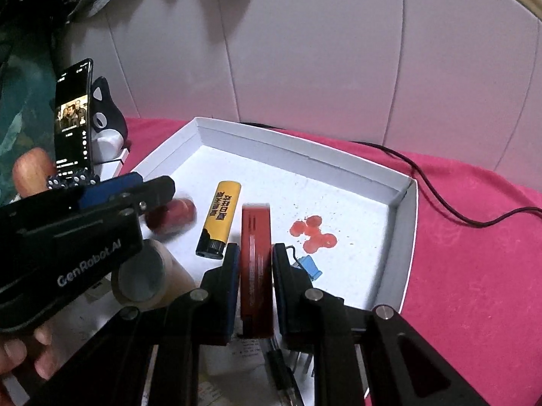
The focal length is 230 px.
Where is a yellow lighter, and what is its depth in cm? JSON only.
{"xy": [219, 220], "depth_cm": 19.7}
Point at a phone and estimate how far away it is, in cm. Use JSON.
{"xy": [73, 122], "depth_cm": 22.0}
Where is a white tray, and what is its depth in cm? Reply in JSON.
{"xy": [407, 220], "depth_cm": 15.6}
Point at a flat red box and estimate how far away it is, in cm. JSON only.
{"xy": [255, 258], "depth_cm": 11.5}
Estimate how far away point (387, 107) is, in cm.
22.5
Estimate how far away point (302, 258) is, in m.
0.17
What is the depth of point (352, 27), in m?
0.18
